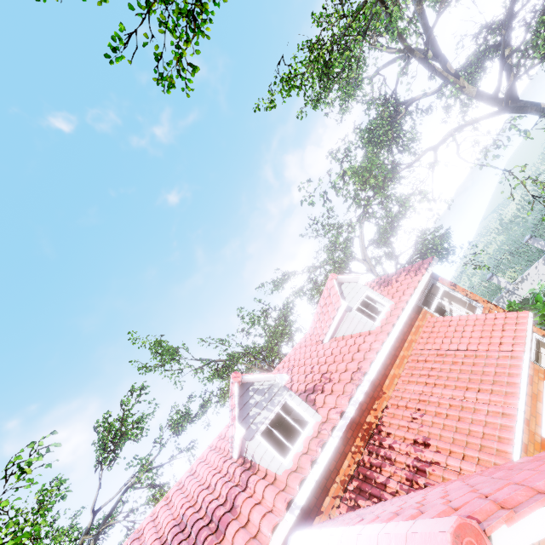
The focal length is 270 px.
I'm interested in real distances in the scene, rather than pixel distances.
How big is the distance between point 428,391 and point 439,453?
6.52 feet

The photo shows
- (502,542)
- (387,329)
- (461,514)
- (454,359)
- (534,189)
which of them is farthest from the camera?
(534,189)

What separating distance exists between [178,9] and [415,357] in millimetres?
12422

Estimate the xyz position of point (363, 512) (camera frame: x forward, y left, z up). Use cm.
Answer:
(512, -170, -450)

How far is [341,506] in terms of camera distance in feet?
22.0

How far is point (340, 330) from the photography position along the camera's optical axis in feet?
39.2

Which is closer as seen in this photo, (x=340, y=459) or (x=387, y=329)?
(x=340, y=459)

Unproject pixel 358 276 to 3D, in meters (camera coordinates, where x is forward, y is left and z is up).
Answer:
(12.11, -3.84, -0.17)

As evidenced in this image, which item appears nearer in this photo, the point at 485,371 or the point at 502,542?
the point at 502,542

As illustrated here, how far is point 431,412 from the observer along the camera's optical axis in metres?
7.67

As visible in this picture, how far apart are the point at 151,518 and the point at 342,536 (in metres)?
9.64

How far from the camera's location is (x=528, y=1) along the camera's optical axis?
11.0m

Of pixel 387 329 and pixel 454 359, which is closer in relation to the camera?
pixel 454 359

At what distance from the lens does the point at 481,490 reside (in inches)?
105

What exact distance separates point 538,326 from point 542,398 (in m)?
4.84

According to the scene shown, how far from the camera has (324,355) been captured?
38.5ft

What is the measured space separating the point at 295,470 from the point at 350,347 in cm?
488

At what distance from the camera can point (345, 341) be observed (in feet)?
37.1

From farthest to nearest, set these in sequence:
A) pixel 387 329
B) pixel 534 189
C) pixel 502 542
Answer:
pixel 534 189, pixel 387 329, pixel 502 542

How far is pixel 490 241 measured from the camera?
1329 inches

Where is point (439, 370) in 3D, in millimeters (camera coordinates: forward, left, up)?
(8797, -5402, -3175)

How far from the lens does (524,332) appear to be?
826 centimetres

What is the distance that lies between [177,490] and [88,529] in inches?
333
